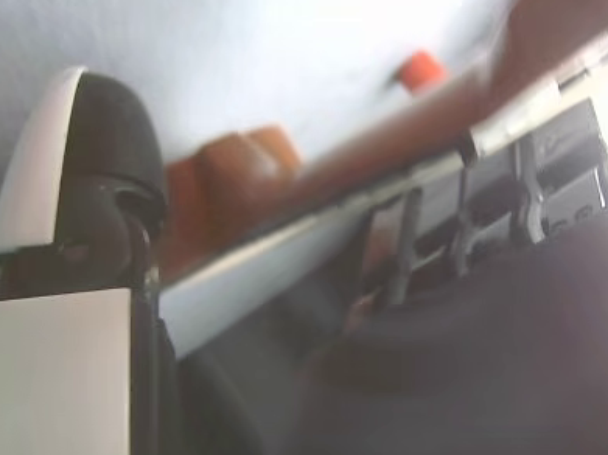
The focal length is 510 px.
From the spot at pixel <237, 387>, how far is the spot at pixel <215, 420>? Answer in m. -> approx. 0.051 metres
Checking: how far is the spot at pixel <218, 406> from my camera right now? Answer in m. -> approx. 0.770 metres
How far apart are the spot at pixel <218, 406> and the spot at pixel <240, 437> in real space, point to point? Answer in m. -> approx. 0.055 metres
How far does the camera sit from the spot at pixel <237, 434>? Answer in m. -> approx. 0.772 metres
I'd like the distance from the camera to the spot at pixel <240, 437>. Answer in m. -> approx. 0.772 metres
Say how far the spot at pixel <237, 434> is from the spot at pixel <341, 278>. Answer in m. -> approx. 0.263 metres
